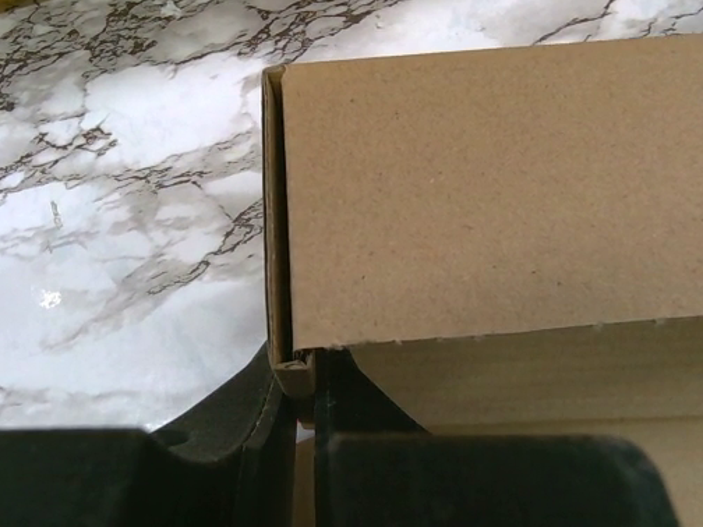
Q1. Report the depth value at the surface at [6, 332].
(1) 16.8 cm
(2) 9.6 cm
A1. (1)

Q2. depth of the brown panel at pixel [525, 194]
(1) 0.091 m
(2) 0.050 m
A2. (1)

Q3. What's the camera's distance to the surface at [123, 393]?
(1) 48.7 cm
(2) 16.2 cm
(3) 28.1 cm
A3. (2)

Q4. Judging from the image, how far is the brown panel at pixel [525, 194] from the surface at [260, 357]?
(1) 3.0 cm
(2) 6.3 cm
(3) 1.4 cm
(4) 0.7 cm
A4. (2)

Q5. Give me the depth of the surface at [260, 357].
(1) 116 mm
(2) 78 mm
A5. (1)

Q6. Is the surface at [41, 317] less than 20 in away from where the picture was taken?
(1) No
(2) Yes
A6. (2)

